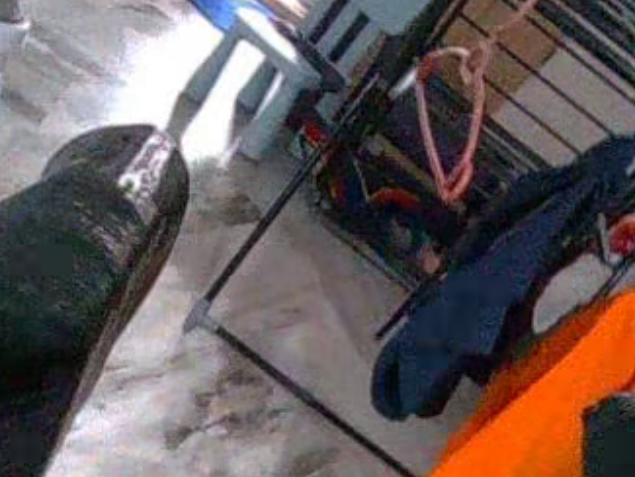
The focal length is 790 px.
farther one between the surface at (x=178, y=474) and the surface at (x=270, y=401): the surface at (x=270, y=401)
farther one between the surface at (x=112, y=456) and the surface at (x=165, y=235): the surface at (x=112, y=456)
farther one between the surface at (x=100, y=139) and the surface at (x=237, y=354): the surface at (x=237, y=354)
the surface at (x=235, y=466) depth estimate: 116 centimeters
3D dist the surface at (x=270, y=401) to the surface at (x=100, y=139): 125 centimeters
